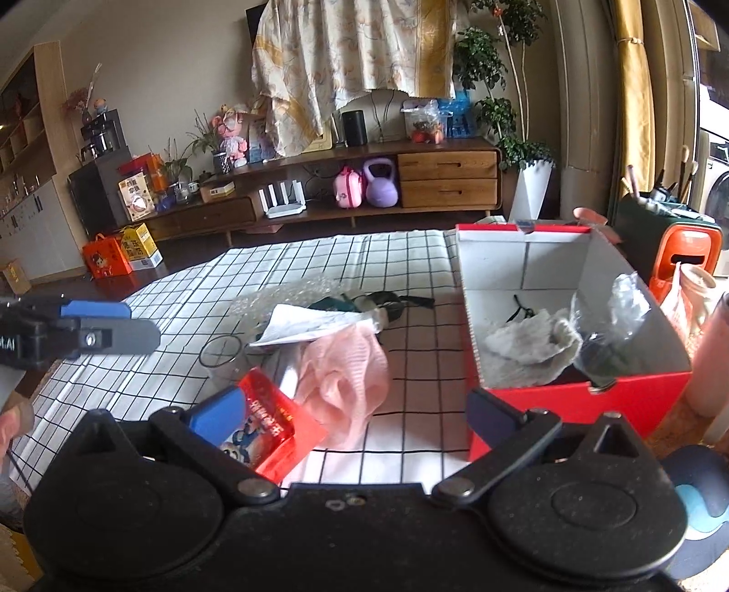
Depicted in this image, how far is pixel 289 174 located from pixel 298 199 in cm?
16.7

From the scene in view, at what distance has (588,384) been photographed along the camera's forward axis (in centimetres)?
20.5

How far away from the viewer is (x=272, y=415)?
303 mm

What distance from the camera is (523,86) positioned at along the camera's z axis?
1.34 metres

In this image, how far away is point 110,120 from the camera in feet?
5.84

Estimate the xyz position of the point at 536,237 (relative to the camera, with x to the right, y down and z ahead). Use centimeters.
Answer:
(24.6, -10.0, 41.5)

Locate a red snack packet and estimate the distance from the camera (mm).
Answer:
[273, 423], 297 mm

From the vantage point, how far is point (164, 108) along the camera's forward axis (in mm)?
1813

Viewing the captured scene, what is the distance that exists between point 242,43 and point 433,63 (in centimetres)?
116.1

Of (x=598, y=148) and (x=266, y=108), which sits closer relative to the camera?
(x=598, y=148)

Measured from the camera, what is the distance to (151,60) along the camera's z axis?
1585 mm

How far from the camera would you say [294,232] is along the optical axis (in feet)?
6.80

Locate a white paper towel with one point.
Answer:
(310,325)

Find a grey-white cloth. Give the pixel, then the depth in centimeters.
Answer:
[528, 341], 31.4 centimeters

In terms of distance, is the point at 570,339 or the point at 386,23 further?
the point at 386,23

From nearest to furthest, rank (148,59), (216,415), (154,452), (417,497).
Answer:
1. (417,497)
2. (154,452)
3. (216,415)
4. (148,59)

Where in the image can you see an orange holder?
(683, 255)

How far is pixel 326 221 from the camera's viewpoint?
6.854 feet

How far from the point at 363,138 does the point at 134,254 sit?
1747 mm

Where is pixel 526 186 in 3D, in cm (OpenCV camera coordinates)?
(87.4, -64.0, 152.3)

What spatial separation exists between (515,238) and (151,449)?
1.517 ft

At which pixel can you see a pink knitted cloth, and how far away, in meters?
(346, 377), 0.298 meters

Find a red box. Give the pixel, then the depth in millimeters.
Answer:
(569,396), 212 millimeters
